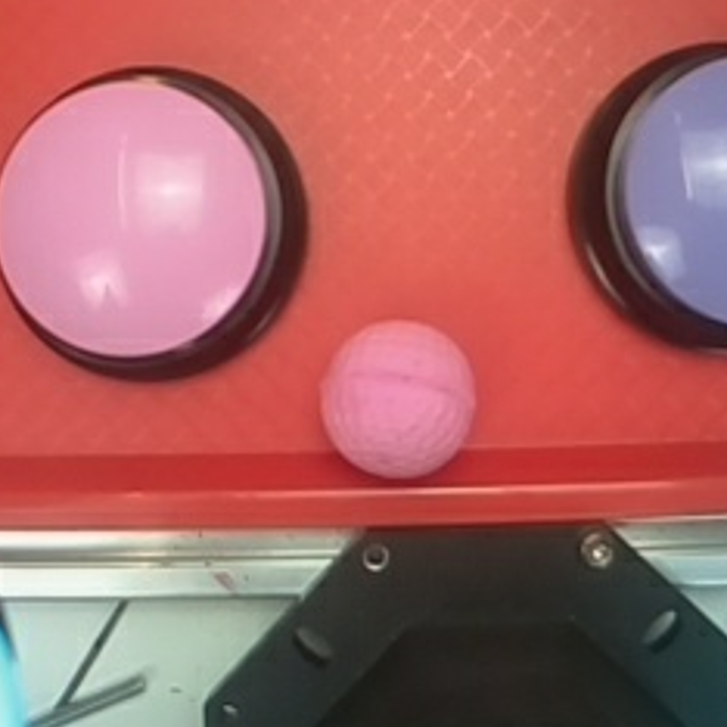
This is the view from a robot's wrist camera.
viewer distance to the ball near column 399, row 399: 25.6 cm
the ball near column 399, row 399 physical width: 3.9 cm
